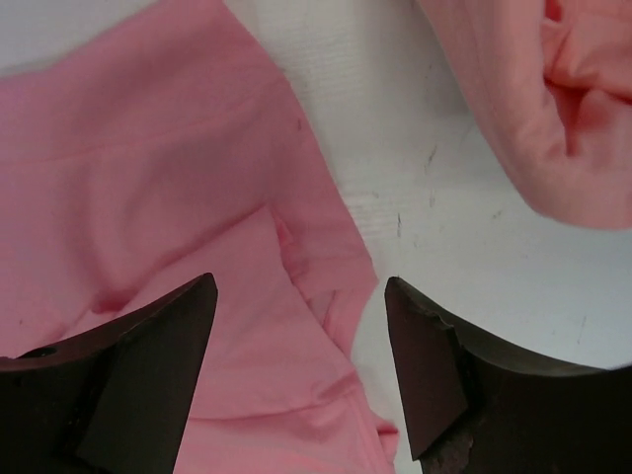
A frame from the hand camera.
Compute the depth of the point at column 77, row 20 in camera coordinates. Measure in cm.
=> Roughly 17.4 cm.
What's the distance to the point at column 273, row 334 from the camera position? Measure in cm.
=> Estimated at 24.7 cm.
Which is the more faraway one, the point at column 371, row 409 or the point at column 512, row 38?
=> The point at column 371, row 409.
What is the depth value of the point at column 110, row 86? Measure in cm.
=> 18.4 cm, roughly.
How far is the point at column 342, row 153 from where the picture was taken? Measure in cm.
=> That's 21.4 cm.
How far is the point at column 235, row 249 from me, looking through this camera? Measure in cm.
=> The point at column 235, row 249 sits about 21.8 cm away.
